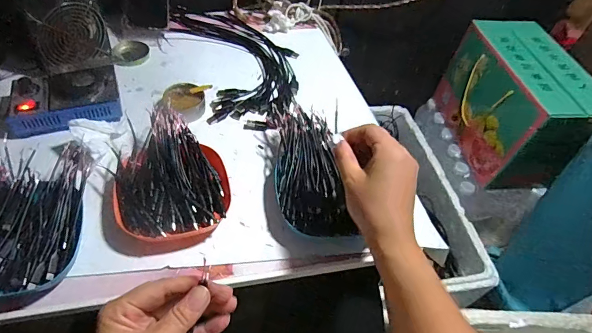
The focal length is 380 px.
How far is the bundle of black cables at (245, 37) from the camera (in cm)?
70.2
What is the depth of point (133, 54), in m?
0.690
